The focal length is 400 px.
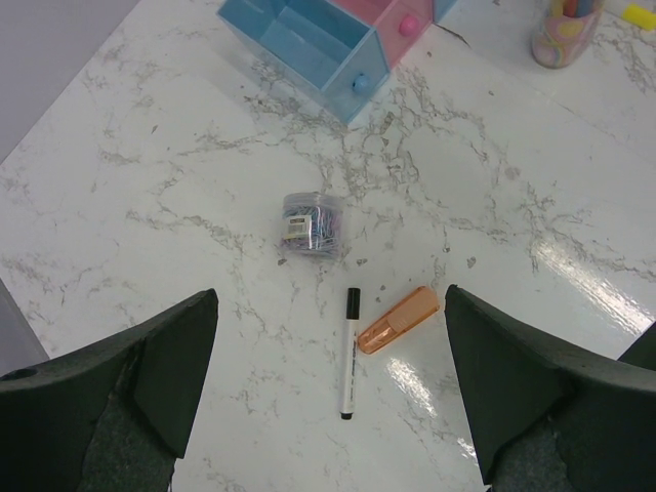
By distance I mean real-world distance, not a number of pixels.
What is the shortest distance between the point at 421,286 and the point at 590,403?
1.013 feet

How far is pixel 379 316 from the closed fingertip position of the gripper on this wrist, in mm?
248

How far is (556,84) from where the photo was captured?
0.381 meters

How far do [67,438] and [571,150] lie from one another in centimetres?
41.7

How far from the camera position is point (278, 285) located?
0.422 metres

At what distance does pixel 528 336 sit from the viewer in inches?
3.79

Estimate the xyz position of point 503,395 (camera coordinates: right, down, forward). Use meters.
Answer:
(0.042, 0.036, 0.098)

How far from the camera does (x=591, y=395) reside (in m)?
0.064

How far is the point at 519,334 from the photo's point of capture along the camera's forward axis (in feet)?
0.321

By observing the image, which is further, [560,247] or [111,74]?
[111,74]

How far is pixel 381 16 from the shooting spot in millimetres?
357

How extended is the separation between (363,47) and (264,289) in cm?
25.4

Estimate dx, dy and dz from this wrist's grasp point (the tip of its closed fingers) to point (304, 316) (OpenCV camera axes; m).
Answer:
(-0.028, 0.051, 0.259)

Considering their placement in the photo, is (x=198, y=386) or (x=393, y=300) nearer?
(x=198, y=386)

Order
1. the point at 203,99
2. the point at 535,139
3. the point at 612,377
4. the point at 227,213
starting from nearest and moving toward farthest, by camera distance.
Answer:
the point at 612,377
the point at 535,139
the point at 227,213
the point at 203,99

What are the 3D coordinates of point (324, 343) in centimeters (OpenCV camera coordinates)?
(-0.9, 9.5, 39.7)

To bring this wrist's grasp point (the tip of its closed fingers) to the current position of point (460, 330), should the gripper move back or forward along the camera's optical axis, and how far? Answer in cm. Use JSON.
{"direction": "back", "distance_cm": 1.9}

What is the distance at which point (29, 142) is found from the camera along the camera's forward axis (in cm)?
56.1

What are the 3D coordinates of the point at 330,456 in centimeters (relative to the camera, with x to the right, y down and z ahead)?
(-0.3, 19.8, 37.7)

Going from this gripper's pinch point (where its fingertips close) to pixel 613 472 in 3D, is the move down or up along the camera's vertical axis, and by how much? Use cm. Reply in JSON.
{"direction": "down", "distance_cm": 1.7}

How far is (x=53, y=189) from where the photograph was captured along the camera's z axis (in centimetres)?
53.2

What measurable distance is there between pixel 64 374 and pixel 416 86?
1.369 ft

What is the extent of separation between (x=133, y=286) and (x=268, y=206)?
18.9 cm

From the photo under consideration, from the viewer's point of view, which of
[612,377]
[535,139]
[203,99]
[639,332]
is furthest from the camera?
[203,99]

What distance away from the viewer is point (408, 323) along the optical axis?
36.7 cm

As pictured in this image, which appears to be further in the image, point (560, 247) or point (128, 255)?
point (128, 255)

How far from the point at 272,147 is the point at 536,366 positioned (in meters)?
0.411
